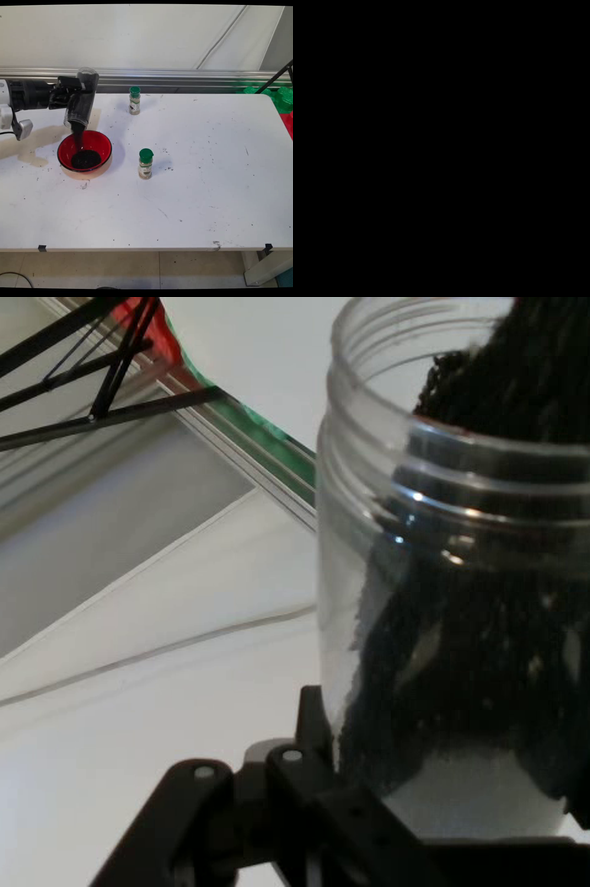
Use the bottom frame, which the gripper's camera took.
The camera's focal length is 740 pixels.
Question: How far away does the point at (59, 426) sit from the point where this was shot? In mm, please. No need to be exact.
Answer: 830

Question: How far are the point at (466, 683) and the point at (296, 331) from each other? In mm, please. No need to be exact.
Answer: 456

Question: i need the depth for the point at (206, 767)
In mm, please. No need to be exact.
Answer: 136

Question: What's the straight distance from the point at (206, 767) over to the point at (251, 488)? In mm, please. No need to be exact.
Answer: 863

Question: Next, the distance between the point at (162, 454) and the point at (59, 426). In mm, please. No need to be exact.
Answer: 273

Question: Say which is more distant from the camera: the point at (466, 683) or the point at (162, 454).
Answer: point at (162, 454)

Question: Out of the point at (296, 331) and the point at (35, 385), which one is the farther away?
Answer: point at (35, 385)

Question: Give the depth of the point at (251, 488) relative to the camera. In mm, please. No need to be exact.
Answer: 980

